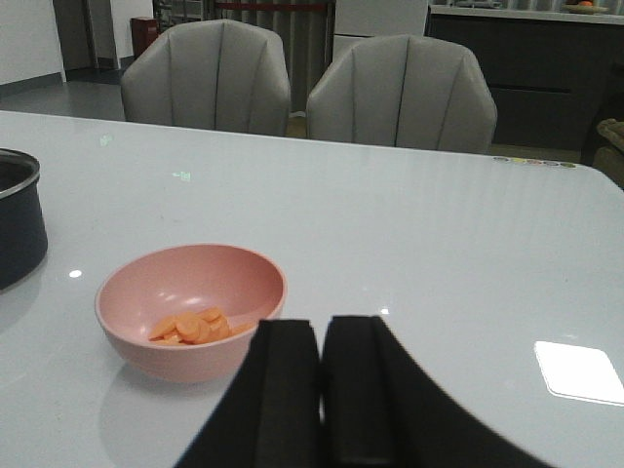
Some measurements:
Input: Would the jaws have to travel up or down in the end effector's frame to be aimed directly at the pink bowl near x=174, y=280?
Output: Move down.
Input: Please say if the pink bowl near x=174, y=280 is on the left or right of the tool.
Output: Pretty sure it's left.
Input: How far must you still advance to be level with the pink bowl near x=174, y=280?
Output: Looks like 26.7 cm.
